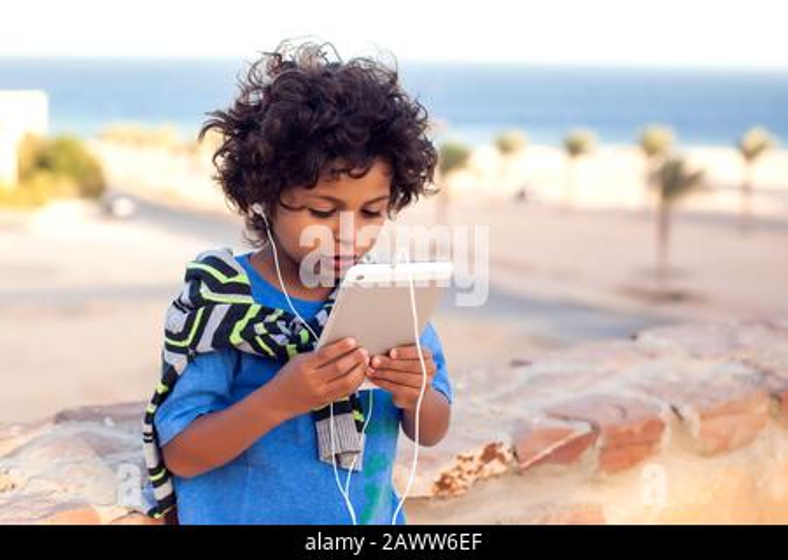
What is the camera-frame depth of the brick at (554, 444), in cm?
216.4
